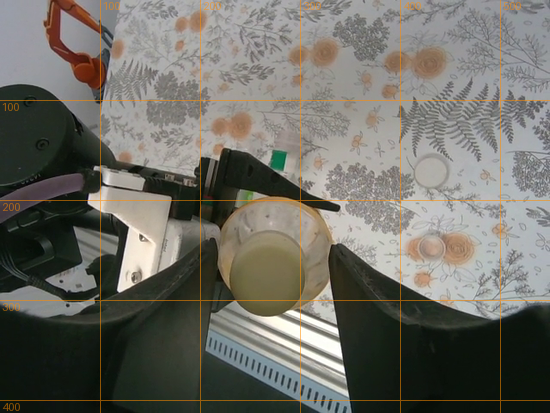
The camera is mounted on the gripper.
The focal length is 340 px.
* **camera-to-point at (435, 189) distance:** 42.6cm
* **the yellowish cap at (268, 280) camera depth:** 12.8cm
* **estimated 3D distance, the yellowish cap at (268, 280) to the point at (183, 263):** 3.3cm
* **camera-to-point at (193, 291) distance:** 10.6cm
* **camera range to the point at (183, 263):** 11.3cm
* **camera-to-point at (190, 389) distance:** 10.4cm
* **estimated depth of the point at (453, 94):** 41.9cm
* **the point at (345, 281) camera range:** 11.3cm
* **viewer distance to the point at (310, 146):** 50.4cm
